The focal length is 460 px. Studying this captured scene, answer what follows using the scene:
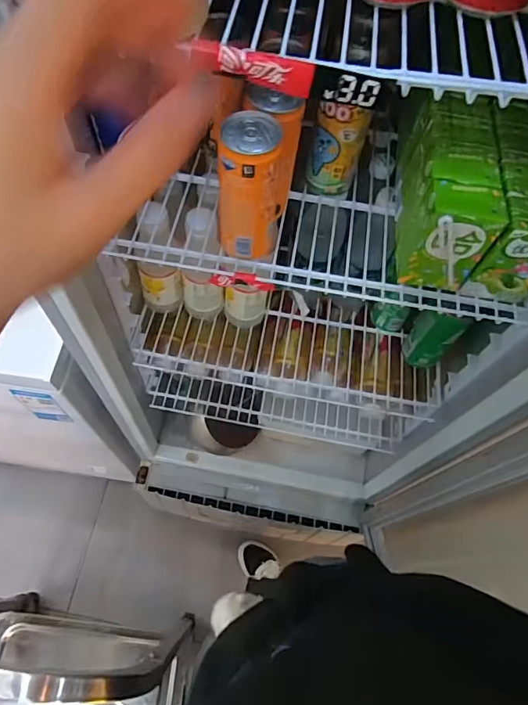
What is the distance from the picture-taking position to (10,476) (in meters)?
1.22

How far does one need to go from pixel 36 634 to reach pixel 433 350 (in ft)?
3.50

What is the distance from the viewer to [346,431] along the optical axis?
0.85 metres

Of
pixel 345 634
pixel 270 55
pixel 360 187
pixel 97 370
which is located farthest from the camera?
pixel 97 370

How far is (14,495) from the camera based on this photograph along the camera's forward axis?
48.08 inches

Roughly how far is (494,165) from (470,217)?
0.07 meters

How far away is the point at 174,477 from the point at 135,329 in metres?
0.49

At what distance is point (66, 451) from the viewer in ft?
4.22

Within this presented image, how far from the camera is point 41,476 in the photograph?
4.156 feet

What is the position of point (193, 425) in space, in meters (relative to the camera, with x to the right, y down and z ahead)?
(-0.151, 0.153, 0.970)

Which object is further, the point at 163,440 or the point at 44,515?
the point at 44,515

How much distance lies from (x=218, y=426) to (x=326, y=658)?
1.926ft

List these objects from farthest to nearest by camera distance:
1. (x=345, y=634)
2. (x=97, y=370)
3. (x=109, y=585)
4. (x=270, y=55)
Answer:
(x=109, y=585), (x=97, y=370), (x=345, y=634), (x=270, y=55)

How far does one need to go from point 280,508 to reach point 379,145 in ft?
2.70

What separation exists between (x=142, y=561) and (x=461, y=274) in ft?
3.72

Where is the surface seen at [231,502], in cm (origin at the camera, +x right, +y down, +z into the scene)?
(-7.8, 35.4, 109.8)

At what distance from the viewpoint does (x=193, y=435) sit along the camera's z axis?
3.225ft

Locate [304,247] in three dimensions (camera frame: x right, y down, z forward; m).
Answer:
(0.066, -0.173, 0.741)

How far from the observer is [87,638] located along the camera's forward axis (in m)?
1.11

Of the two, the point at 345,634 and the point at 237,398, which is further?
the point at 237,398

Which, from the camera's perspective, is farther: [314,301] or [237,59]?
[314,301]

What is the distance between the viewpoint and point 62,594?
1.23m

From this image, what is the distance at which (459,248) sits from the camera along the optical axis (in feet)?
1.45
